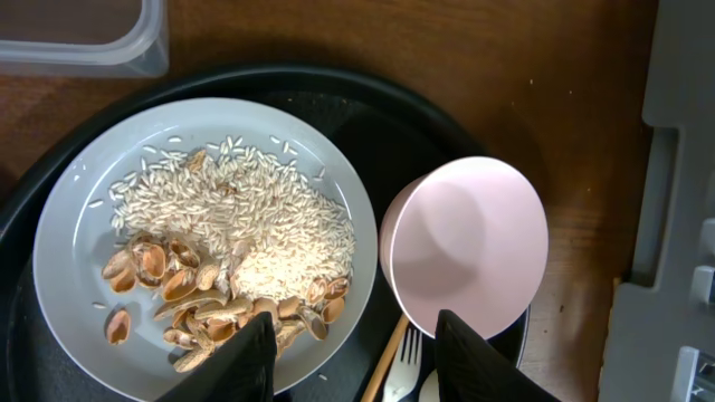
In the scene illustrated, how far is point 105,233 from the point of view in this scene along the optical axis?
0.203 meters

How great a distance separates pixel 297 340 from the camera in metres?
0.245

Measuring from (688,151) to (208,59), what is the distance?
381 millimetres

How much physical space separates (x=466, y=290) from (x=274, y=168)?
6.57 inches

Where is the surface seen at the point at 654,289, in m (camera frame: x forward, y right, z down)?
(0.323, 0.266, 0.079)

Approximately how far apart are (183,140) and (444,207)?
0.181m

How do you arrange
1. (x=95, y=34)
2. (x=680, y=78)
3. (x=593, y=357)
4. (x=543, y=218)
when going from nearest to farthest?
(x=95, y=34) < (x=543, y=218) < (x=680, y=78) < (x=593, y=357)

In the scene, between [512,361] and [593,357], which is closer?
[512,361]

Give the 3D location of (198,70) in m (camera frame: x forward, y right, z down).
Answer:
(0.195, -0.087, -0.071)

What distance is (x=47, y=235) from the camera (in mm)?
182

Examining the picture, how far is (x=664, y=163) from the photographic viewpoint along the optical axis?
0.329m

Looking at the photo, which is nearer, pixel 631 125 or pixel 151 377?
pixel 151 377

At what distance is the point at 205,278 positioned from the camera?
201mm

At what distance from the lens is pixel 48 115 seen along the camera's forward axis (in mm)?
194

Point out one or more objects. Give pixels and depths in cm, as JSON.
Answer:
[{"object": "plate", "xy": [67, 233], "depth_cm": 19.1}, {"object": "white bowl", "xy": [464, 246], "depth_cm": 28.2}]

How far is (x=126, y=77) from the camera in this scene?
20.2cm

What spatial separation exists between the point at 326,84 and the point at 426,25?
9.1 cm

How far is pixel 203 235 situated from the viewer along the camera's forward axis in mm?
204
